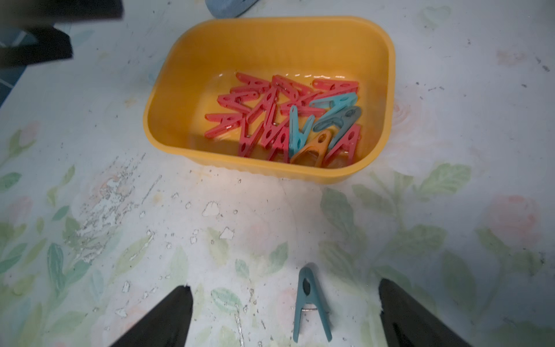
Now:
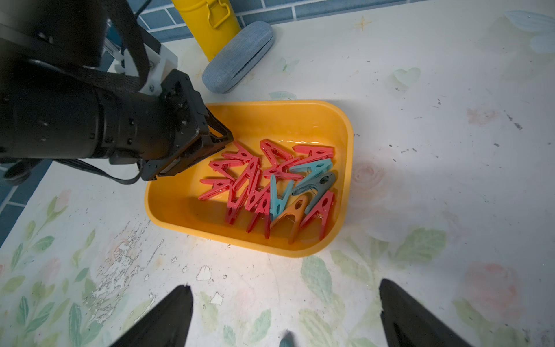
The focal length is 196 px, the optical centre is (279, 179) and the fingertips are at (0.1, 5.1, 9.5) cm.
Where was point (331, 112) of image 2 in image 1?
[367, 30]
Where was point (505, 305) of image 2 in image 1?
[524, 232]
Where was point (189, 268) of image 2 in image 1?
[193, 204]
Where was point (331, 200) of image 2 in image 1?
[358, 134]
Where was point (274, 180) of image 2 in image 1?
[294, 112]
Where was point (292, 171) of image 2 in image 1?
[313, 105]
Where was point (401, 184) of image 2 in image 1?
[427, 121]
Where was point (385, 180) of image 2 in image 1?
[411, 117]
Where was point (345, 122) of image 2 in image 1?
[385, 40]
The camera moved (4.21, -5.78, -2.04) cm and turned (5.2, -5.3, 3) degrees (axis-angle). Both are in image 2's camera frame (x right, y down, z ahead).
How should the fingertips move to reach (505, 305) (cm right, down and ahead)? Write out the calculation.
Same point in image 1: (524, 232)
Lens distortion: small
Without the rotation = (524, 232) rotated by (-5.2, 5.3, -3) degrees = (589, 245)
Parallax in x = 589 - 505 = 84 px
Pixels from centre = 589 - 279 = 310 px
Depth = (focal length × move right - pixels from centre × move ahead) / parallax = (196 × 4.21 - 310 × (-2.04)) / 84 = (825.16 - (-632.4)) / 84 = 1457.56 / 84 = 17.4 cm
Right of the camera ≈ 20.2 cm
Down from the camera ≈ 10.5 cm
From the fingertips = (right, down, depth) - fingertips = (20.2, 10.5, 17.4) - (0.1, 5.1, 9.5) = (20.1, 5.4, 7.9) cm
Between the fingers? no
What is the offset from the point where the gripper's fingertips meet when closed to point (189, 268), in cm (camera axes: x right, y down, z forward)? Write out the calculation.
Same point in image 1: (193, 204)
Lens distortion: small, but non-square pixels can throw off triangulation
Estimated depth ≈ 26.9 cm
Right of the camera ≈ -12.5 cm
Down from the camera ≈ 11.4 cm
From the fingertips = (right, down, depth) - fingertips = (-12.5, 11.4, 26.9) - (0.1, 5.1, 9.5) = (-12.6, 6.3, 17.4) cm
Between the fingers? no
